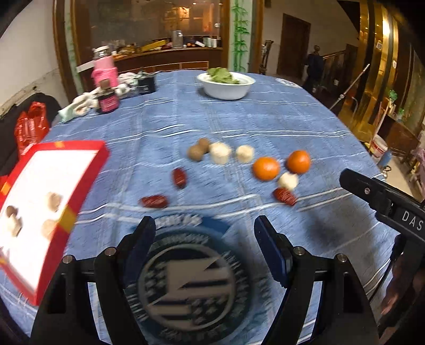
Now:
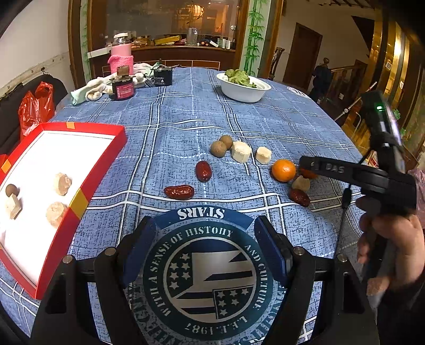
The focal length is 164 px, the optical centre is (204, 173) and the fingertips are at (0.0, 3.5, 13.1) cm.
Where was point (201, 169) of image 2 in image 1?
[176, 176]
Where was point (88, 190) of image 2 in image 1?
[75, 205]
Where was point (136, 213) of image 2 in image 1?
[113, 225]
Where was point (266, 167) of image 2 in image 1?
[247, 167]
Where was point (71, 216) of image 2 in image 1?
[60, 231]
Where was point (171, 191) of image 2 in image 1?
[146, 201]
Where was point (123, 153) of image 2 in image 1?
[107, 166]
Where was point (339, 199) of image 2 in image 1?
[333, 192]
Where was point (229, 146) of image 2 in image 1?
[206, 149]
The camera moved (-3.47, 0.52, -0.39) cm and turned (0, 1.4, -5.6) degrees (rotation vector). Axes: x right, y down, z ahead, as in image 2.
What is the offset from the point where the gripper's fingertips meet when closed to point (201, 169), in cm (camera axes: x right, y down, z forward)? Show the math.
Match in image 1: (176, 176)
Lens distortion: small
With the camera's turn undone = (176, 176) rotated by (0, -1.4, 5.6) degrees = (172, 173)
Disparity in x = 172 - 201 = -29 px
Pixels from centre = 172 - 204 = -32 px
Depth = (focal length · move right - pixels from centre · move ahead) / disparity = (164 · (-3.47) - (-32) · (-0.39)) / (-29) = (-569.08 - 12.48) / (-29) = -581.56 / (-29) = 20.1 cm
Right of the camera = (x - centre x) · depth / focal length = (201 - 204) · 20.1 / 164 = -0.4 cm
Down from the camera = (y - centre y) · depth / focal length = (169 - 173) · 20.1 / 164 = -0.5 cm
Offset = (right, down, depth) - fingertips = (-0.4, -0.5, 20.1) - (0.0, 3.5, 13.1) = (-0.4, -4.0, 7.0) cm
Between the fingers? no
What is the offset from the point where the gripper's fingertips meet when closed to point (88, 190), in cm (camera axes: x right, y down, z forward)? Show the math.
Match in image 1: (75, 205)
Lens distortion: too large to triangulate
Depth ≈ 15.6 cm
Right of the camera ≈ -13.5 cm
Down from the camera ≈ 1.9 cm
Offset = (right, down, depth) - fingertips = (-13.5, 1.9, 15.6) - (0.0, 3.5, 13.1) = (-13.5, -1.6, 2.5) cm
Between the fingers? no
